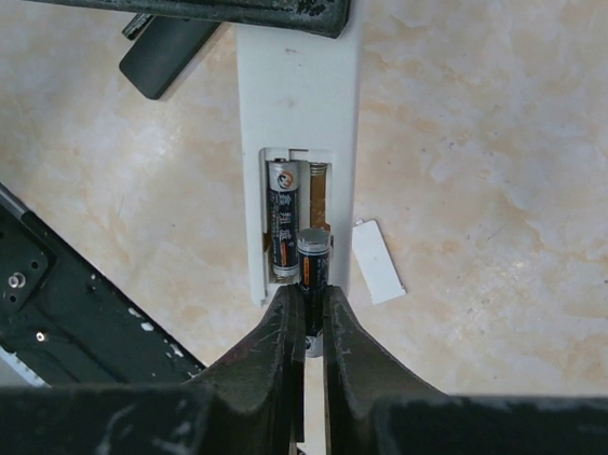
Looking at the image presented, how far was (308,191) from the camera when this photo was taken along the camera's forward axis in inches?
5.85

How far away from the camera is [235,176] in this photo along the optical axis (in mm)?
365

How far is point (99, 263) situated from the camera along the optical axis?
1.327ft

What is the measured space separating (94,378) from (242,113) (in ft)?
1.19

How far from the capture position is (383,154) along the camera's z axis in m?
0.34

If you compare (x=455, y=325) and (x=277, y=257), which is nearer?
(x=277, y=257)

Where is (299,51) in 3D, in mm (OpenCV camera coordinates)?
(-1, -49, 129)

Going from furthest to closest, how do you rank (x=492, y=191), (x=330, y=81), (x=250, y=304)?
1. (x=250, y=304)
2. (x=492, y=191)
3. (x=330, y=81)

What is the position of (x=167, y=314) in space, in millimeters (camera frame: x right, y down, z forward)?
(-114, 73, 397)

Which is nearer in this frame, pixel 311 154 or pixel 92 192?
pixel 311 154

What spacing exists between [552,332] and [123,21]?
1.310ft

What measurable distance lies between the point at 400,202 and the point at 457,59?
4.17 inches

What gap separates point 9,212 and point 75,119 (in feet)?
0.35

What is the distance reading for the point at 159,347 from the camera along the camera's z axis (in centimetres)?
40.2

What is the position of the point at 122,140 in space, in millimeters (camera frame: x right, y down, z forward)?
(-145, -70, 382)

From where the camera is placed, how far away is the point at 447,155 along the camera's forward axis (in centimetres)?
32.7

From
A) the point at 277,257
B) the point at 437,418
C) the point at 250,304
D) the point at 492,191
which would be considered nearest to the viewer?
the point at 437,418

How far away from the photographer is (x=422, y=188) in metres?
0.33

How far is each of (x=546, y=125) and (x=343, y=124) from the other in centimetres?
23.4

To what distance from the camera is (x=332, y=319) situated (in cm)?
10.8

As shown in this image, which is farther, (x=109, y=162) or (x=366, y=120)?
(x=109, y=162)

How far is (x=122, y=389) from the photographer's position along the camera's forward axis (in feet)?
0.11

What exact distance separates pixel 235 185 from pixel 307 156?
9.06 inches
